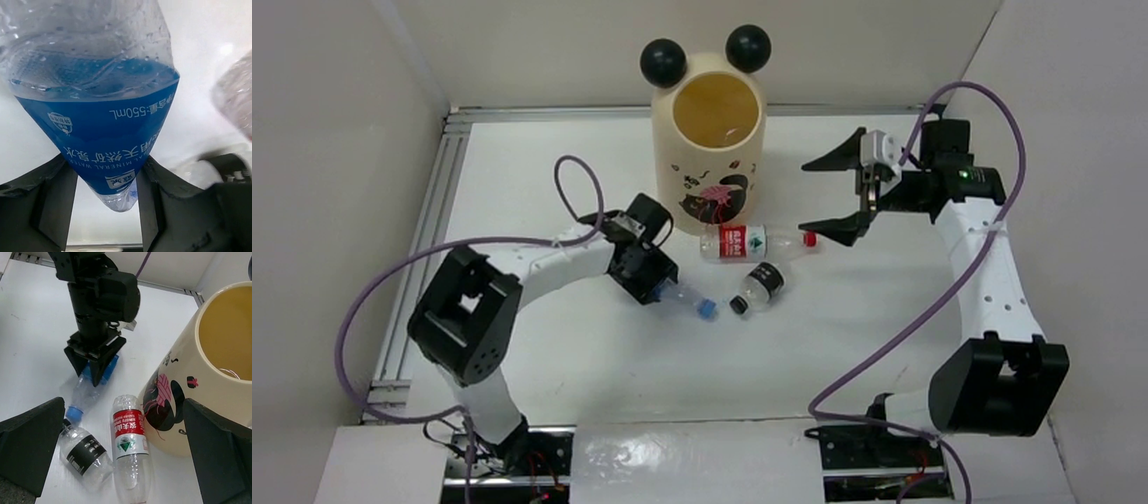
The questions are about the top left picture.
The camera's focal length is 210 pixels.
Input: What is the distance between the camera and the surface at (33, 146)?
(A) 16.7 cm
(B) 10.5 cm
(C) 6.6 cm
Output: (A) 16.7 cm
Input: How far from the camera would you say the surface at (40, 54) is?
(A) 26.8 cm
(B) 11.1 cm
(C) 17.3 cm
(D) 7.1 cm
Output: (B) 11.1 cm
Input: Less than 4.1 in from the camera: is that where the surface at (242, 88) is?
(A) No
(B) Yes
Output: (A) No
